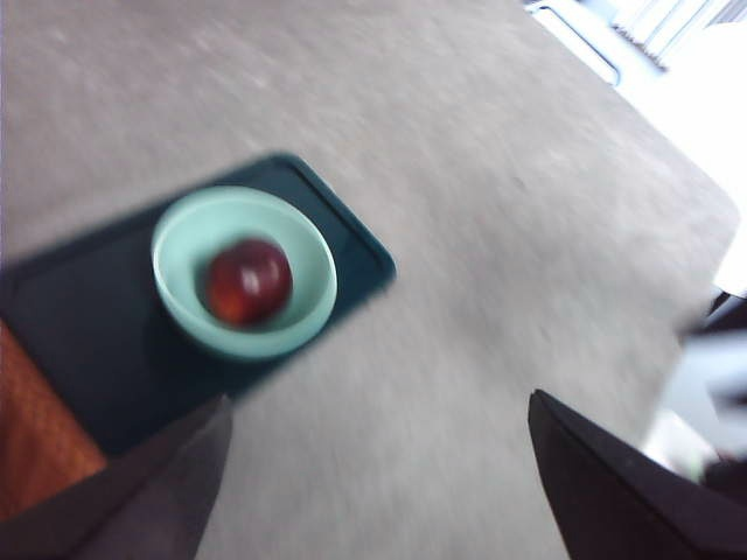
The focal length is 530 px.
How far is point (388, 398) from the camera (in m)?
0.417
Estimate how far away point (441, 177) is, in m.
0.578
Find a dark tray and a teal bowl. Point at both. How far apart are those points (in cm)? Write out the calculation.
Dark tray: pixel (82, 306), depth ≈ 36.1 cm
Teal bowl: pixel (214, 216), depth ≈ 39.1 cm
Offset across the image ≈ 10.3 cm
Depth offset = 39.1 - 36.1 = 3.0 cm
Distance = √(offset across the image² + depth offset²) = √(10.3² + 3.0²) = 10.7 cm
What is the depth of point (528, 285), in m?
0.543
